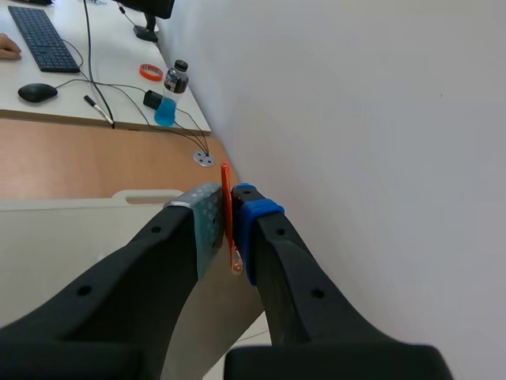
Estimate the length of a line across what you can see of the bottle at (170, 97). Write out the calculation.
Real size ≈ 22.8 cm
Endpoints: (161, 125), (183, 61)
Size in the image = √((183 - 161)² + (125 - 61)²) = 68 px
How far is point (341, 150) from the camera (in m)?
0.716
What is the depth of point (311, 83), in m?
0.773
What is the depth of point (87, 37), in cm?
120.0
